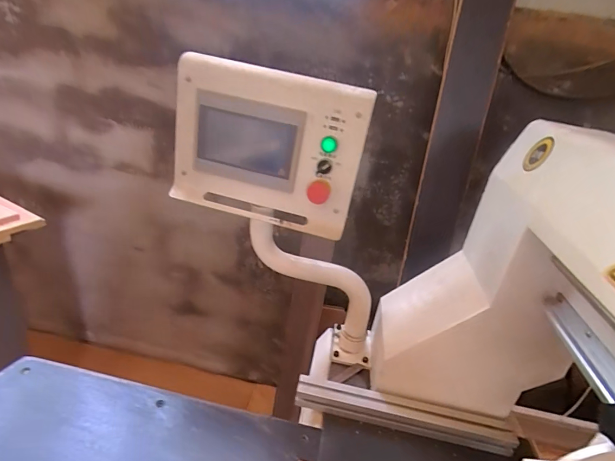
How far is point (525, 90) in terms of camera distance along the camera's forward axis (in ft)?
3.378

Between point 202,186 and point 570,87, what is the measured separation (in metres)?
1.019

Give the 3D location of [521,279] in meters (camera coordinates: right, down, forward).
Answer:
(0.336, 0.077, 0.571)

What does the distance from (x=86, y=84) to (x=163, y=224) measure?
1.717 feet

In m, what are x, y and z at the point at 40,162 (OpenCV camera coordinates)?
(-0.991, -0.253, 1.354)

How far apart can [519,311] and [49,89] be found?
1522 mm

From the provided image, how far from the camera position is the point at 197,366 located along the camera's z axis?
1725mm

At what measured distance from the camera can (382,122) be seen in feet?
3.657

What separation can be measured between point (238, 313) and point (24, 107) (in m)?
1.090

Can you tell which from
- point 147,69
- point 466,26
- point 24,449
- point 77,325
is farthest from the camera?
point 77,325

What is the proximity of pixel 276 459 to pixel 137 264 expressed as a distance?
114.2 cm

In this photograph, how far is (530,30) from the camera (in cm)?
93.0

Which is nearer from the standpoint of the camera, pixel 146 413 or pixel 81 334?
pixel 146 413

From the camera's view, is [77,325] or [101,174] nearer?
[101,174]

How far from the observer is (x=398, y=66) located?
103.1 cm

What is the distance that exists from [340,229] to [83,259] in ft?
4.414

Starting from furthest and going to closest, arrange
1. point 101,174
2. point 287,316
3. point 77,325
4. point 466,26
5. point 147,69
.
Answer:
1. point 77,325
2. point 287,316
3. point 101,174
4. point 147,69
5. point 466,26

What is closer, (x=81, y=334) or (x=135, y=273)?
(x=135, y=273)

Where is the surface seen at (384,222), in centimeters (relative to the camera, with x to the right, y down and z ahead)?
(26.9, -2.7, 126.9)

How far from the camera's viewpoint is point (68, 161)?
4.370 feet

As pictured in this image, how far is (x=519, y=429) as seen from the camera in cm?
67.4

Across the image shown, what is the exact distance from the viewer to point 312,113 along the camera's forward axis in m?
0.621

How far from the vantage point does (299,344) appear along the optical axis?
156.5 centimetres
